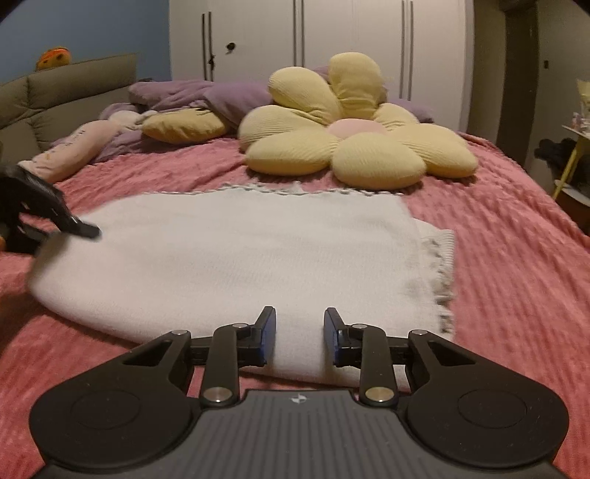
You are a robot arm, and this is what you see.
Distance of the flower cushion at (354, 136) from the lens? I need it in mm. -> Approximately 449 millimetres.
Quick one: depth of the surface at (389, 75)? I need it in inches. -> Looks like 63.8 inches.
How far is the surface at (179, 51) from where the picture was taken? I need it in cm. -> Close to 183.0 centimetres.
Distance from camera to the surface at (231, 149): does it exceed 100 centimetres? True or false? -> false
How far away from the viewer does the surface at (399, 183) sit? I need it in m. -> Somewhere near 0.382 metres.
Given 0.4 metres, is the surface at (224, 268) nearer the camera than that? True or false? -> true
